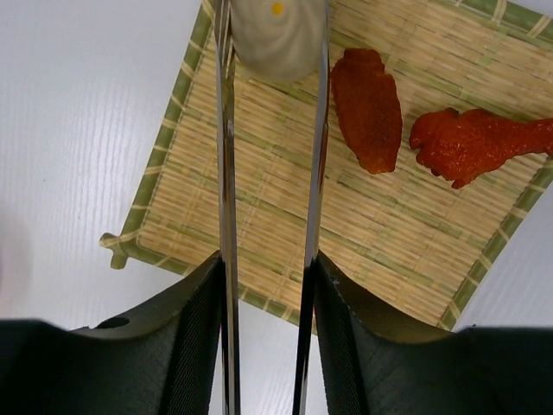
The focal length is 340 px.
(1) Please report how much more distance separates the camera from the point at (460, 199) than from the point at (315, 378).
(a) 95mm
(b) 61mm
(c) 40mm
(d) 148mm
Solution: (a)
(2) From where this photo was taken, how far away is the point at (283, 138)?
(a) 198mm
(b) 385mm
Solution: (a)
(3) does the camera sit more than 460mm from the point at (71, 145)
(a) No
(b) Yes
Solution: (a)
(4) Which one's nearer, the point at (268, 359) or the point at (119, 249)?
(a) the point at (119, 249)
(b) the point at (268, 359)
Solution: (a)
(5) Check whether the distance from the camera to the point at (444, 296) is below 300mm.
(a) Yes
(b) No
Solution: (a)
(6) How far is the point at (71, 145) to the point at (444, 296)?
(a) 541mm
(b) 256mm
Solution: (b)
